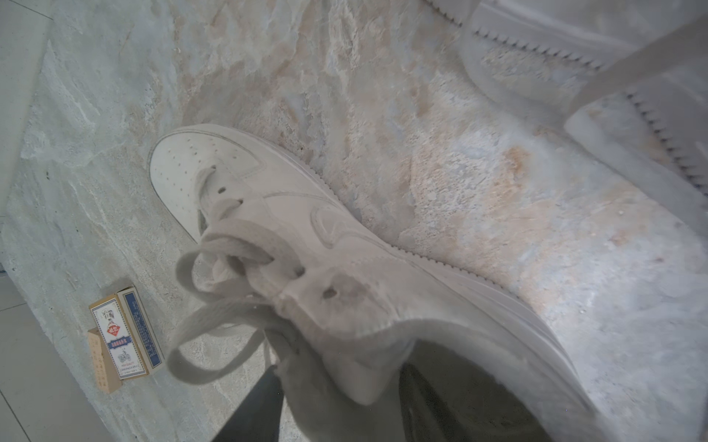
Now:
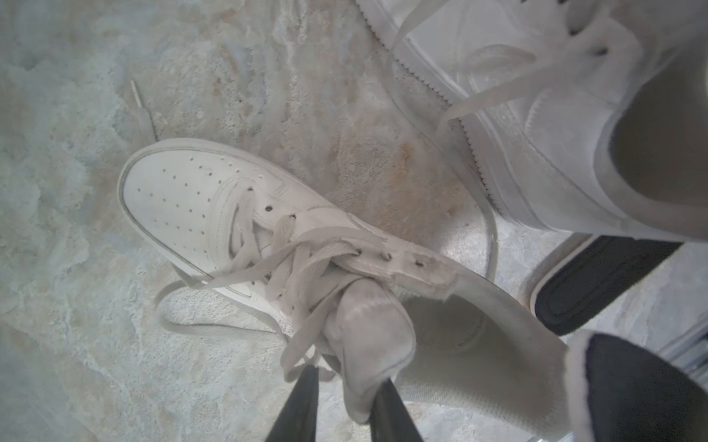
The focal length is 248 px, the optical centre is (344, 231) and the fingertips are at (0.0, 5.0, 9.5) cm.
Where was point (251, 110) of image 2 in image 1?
[312, 155]
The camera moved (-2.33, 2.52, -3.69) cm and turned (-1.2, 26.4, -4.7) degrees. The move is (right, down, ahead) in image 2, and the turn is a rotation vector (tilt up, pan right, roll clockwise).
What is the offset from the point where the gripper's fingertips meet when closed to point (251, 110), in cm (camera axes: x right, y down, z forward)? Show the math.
Match in image 1: (312, 155)
Lens distortion: small
Corrected for the turn = (312, 155) rotated by (1.2, -26.4, 4.7) degrees = (186, 126)
Disparity in x = 186 - 251 = -65 px
Pixels from centre = 186 - 344 = -158 px
Depth = (focal length · move right - pixels from centre · move ahead) / disparity = (248 · (-2.33) - (-158) · (-3.69)) / (-65) = (-577.84 - 583.02) / (-65) = -1160.86 / (-65) = 17.9 cm
Right of the camera ≈ -6.7 cm
Down from the camera ≈ -8.2 cm
Offset = (right, down, depth) - fingertips = (-6.7, -8.2, 17.9) - (0.0, 5.0, 9.5) = (-6.7, -13.2, 8.4) cm
Would closing now pinch that exact spot? no
